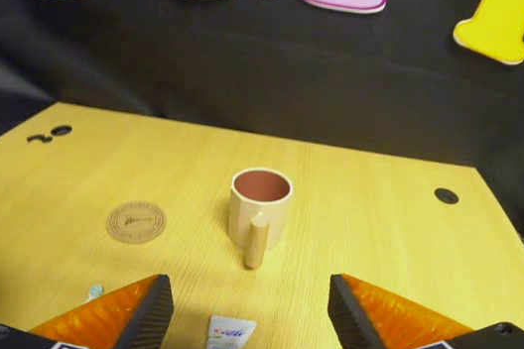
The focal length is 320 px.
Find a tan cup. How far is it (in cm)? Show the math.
Pixel: (259, 184)
Endpoints: (229, 214), (286, 221)
Size in the image = √((286 - 229)² + (221 - 214)²) = 57 px
True size ≈ 7.2 cm
Depth = focal length · true size / size in the image = 320 · 7.2 / 57 = 40.4 cm
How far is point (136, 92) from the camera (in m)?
0.689
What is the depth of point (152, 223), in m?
0.431
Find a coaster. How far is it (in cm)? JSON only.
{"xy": [135, 221], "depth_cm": 43.0}
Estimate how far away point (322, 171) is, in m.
0.600
